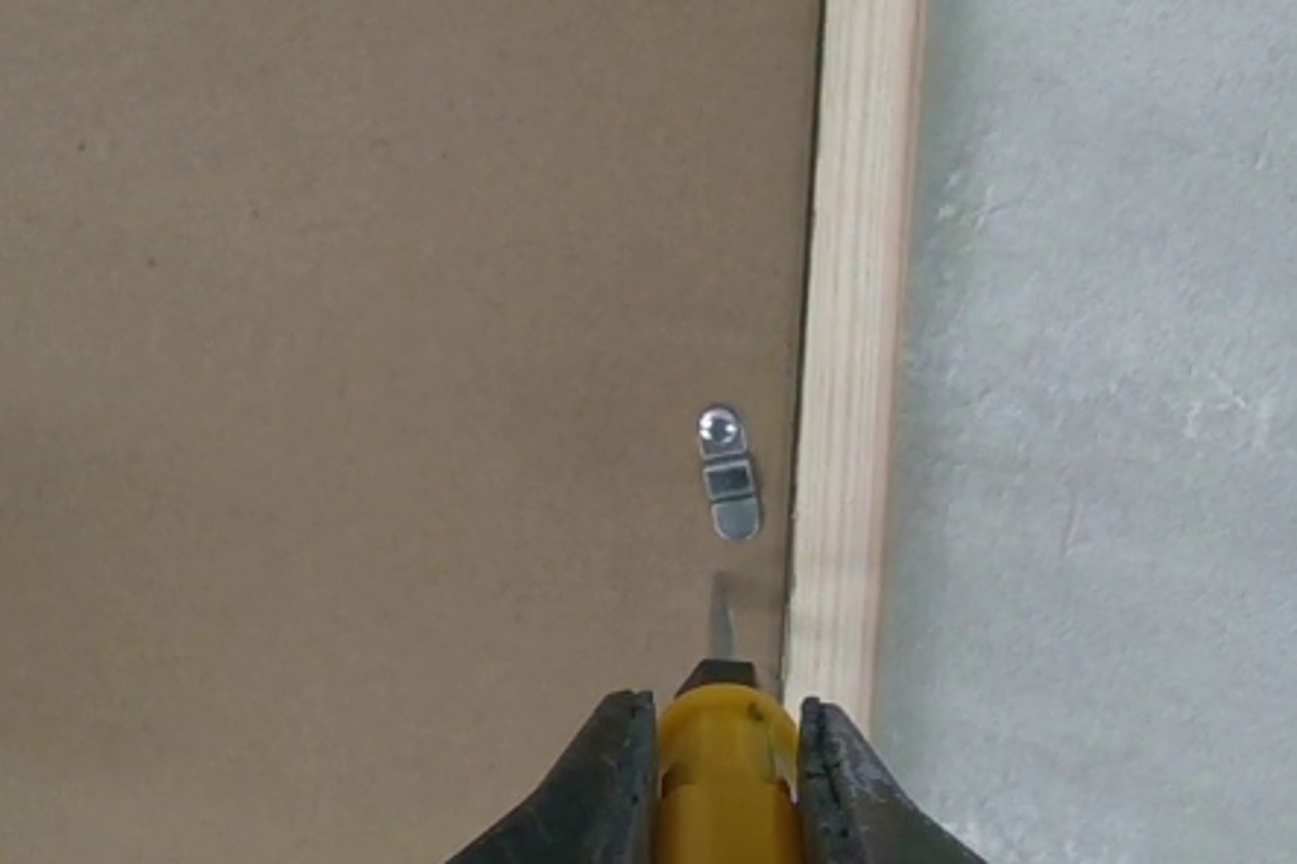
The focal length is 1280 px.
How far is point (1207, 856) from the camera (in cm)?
23.7
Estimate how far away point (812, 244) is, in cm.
20.5
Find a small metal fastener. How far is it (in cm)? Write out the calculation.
Position in the image: (733, 490)
Opposite edges: (713, 409), (743, 537)
Span in the image = √((743 - 713)² + (537 - 409)²) = 131 px
Actual span ≈ 2.2 cm
Depth = focal length · actual span / span in the image = 1280 · 2.2 / 131 = 21.5 cm
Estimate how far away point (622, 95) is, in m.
0.201
